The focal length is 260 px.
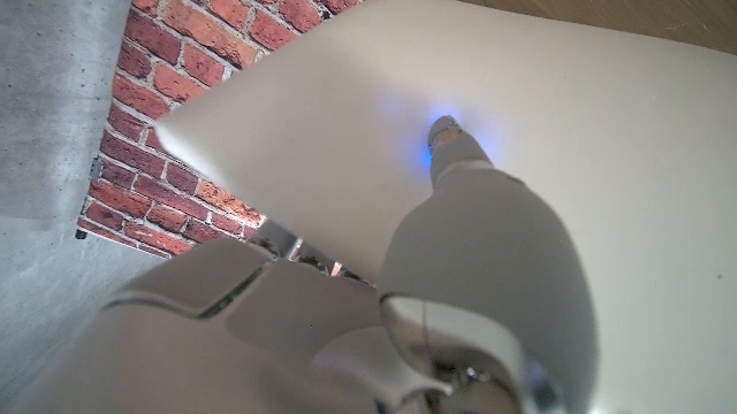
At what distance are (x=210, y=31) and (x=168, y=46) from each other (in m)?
0.099

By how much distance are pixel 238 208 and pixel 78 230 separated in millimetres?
473

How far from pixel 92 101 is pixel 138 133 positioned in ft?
0.447

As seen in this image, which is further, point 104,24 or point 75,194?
point 75,194

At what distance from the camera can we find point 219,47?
0.586 meters

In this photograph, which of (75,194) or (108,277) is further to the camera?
(108,277)

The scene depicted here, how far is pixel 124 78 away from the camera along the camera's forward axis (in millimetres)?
596

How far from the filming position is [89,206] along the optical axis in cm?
70.5

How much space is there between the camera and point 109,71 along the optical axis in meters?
0.622

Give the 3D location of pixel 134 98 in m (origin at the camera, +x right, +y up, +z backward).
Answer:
(-0.573, 0.260, -0.612)

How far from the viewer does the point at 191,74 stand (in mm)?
599

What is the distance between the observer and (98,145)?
66.5 cm

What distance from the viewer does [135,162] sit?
670mm

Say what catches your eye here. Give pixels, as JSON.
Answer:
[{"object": "foam", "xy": [622, 127]}]

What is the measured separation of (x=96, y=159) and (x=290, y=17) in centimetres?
61.3

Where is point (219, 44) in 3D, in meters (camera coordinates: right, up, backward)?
(-0.352, 0.362, -0.583)

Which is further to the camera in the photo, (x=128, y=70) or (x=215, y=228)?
(x=215, y=228)

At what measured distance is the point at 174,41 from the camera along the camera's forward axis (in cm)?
57.3
